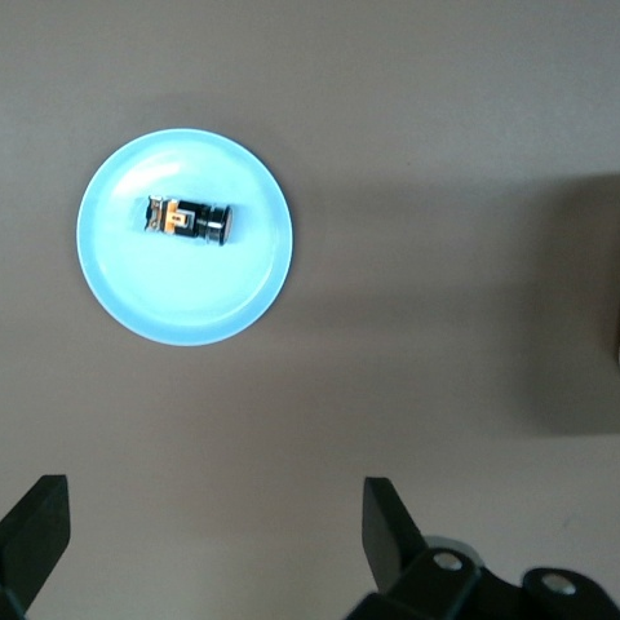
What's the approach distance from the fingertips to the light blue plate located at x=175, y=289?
0.299 metres.
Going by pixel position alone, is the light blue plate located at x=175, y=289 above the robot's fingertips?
Yes.
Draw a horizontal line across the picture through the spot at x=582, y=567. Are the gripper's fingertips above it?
Yes.
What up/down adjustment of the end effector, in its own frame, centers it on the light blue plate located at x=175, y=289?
Up by 0.060 metres.
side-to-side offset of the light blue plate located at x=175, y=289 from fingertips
Left by 0.056 metres.
